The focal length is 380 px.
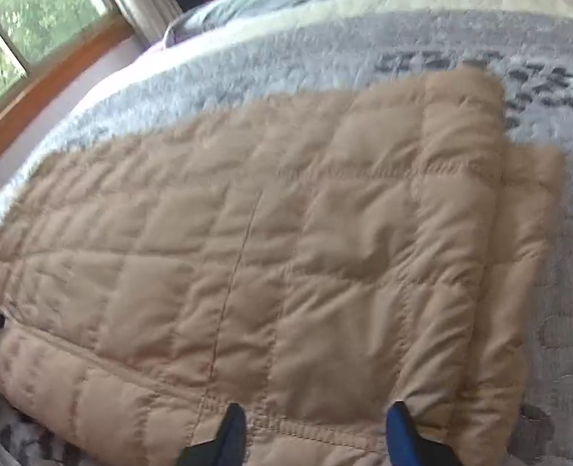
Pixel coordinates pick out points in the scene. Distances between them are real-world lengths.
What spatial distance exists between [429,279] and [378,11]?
1.708 feet

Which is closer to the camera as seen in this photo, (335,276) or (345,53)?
(335,276)

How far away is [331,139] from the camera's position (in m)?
0.20

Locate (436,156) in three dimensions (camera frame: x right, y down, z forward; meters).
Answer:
(0.067, -0.038, 0.163)

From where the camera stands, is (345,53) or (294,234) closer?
(294,234)

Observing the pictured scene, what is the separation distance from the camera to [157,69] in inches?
27.83

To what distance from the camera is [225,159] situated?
227 mm

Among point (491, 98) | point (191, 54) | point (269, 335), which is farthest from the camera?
point (191, 54)

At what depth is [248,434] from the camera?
0.13m

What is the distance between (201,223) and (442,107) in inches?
5.58

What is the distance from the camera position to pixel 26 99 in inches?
52.90

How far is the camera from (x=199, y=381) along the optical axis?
0.480ft

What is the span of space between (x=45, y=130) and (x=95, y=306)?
168.4 cm

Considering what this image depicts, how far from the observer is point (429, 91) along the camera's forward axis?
20.2 centimetres

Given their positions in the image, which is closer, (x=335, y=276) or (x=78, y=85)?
(x=335, y=276)

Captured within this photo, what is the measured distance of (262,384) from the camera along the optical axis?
0.14 meters

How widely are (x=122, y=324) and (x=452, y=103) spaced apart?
208mm

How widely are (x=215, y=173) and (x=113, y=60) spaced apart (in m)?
1.98

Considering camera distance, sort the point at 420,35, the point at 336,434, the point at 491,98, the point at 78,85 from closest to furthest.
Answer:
1. the point at 336,434
2. the point at 491,98
3. the point at 420,35
4. the point at 78,85

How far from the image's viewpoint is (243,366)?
143 millimetres

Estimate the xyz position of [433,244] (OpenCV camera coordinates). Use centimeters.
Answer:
(5.6, 0.3, 13.8)

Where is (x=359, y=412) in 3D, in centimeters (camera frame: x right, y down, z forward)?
(2.6, 6.3, 12.1)

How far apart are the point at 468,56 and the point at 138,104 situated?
47.9 centimetres
